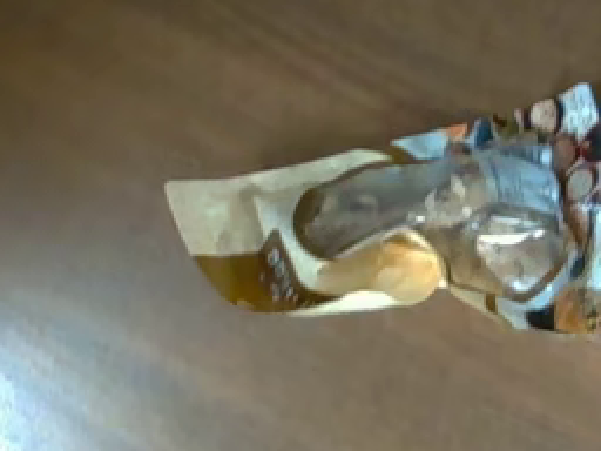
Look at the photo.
I want to know how far the point at [383, 8] is from the camera. Answer in mm. 426 millimeters
Does the point at [374, 358] sit beyond the 300 millimeters mark from the camera? Write 1 for yes and 0 for no. 1
the point at [461, 360] further than 300 millimeters from cam
Write 1 for yes and 0 for no. 1
Could you check which is nearer to the camera, the point at [578, 224] or the point at [369, 322]? the point at [578, 224]
Distance of the point at [562, 125] from the lens? Answer in mm. 391 millimeters
What's the depth to the point at [325, 163]? Answer in mm. 415 millimeters
